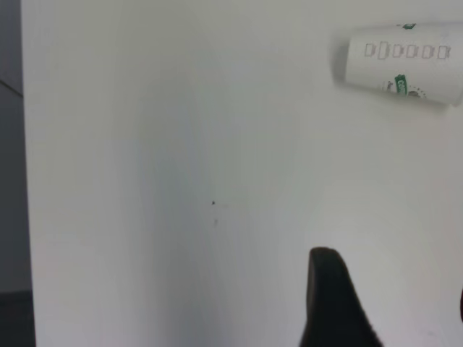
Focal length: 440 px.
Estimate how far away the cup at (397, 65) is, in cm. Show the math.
Real span ~ 7.2 cm
Edges: (397, 24), (397, 95)
Span in pixels = 95 - 24 = 71 px
Distance = focal length * real span / span in pixels = 440 * 7.2 / 71 = 44.6 cm
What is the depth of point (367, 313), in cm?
47.0
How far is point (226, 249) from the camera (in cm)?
49.9
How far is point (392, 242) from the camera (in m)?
0.483
